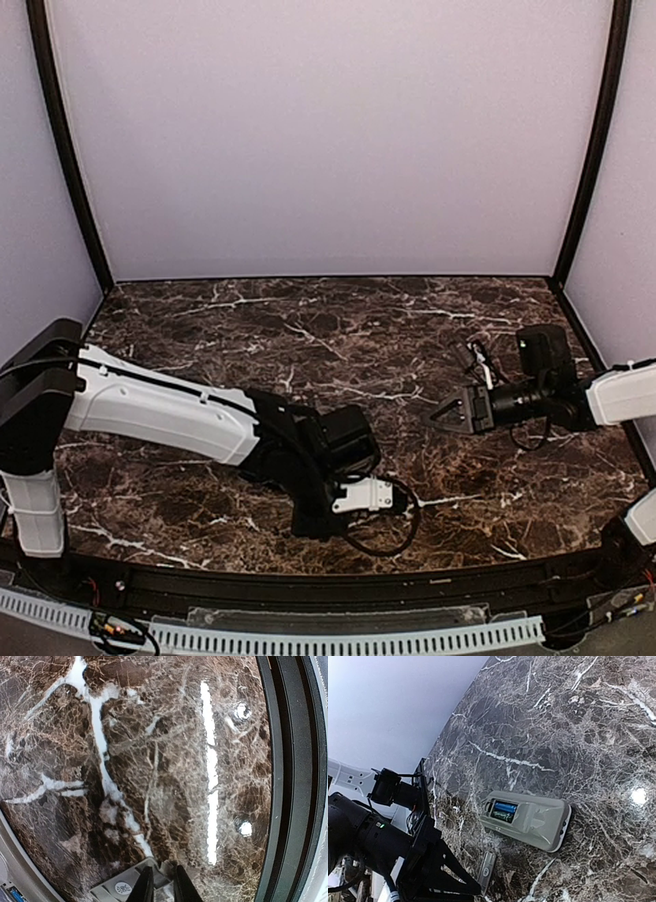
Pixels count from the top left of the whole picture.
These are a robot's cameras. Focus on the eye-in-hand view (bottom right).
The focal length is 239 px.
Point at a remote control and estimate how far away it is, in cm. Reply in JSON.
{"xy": [528, 819], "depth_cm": 22.9}
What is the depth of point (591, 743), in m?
0.228
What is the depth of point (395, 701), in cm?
64.5
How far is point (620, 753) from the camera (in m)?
0.197
